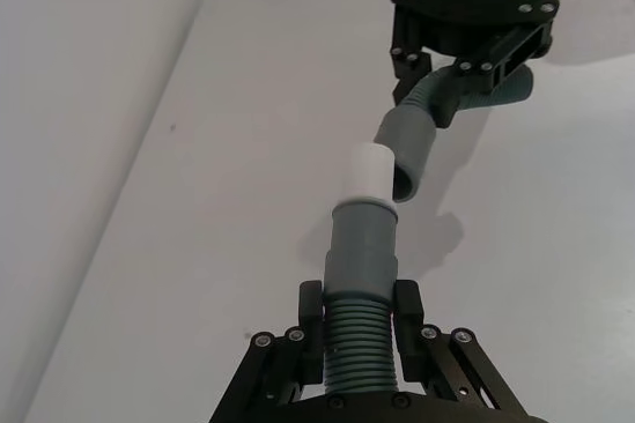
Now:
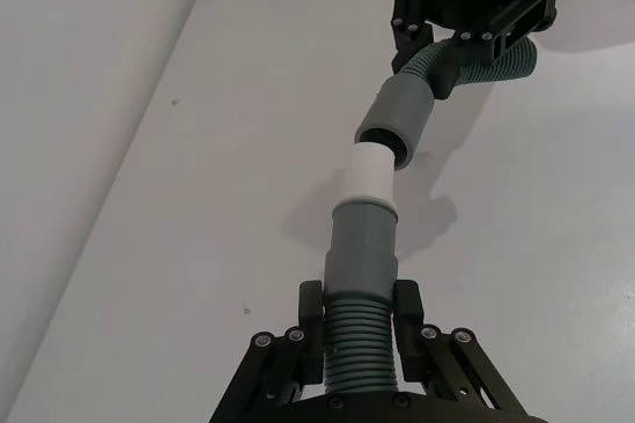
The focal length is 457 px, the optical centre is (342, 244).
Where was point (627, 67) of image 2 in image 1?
[624, 82]
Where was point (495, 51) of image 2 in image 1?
[494, 80]
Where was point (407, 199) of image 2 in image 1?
[414, 218]
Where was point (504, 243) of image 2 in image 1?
[509, 259]
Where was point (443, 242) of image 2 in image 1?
[450, 259]
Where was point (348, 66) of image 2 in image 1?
[353, 87]
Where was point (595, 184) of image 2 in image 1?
[595, 199]
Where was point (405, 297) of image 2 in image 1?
on the gripper
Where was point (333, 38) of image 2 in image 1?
[338, 60]
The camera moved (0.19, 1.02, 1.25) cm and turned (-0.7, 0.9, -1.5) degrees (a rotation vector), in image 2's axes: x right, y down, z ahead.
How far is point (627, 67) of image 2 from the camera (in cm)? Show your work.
Match in image 1: (624, 82)
Lens distortion: small
Without the rotation = (624, 82) rotated by (0.7, -0.9, 1.5) degrees = (620, 85)
Parallax in y = 85 − 67 = 18 px
Pixels from centre = 85 − 244 = -159 px
Depth = (focal length × move down − pixels from centre × move ahead) / parallax = (457 × 1.02 − (-159) × 1.25) / 18 = (466.14 − (-198.75)) / 18 = 664.89 / 18 = 36.9 cm
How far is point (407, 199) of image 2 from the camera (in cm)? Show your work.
Match in image 1: (414, 218)
Lens distortion: small
Without the rotation = (414, 218) rotated by (0.7, -0.9, 1.5) degrees = (407, 214)
Parallax in y = 214 − 199 = 15 px
Pixels from centre = 214 − 244 = -30 px
Depth = (focal length × move down − pixels from centre × move ahead) / parallax = (457 × 1.02 − (-30) × 1.25) / 15 = (466.14 − (-37.5)) / 15 = 503.64 / 15 = 33.6 cm
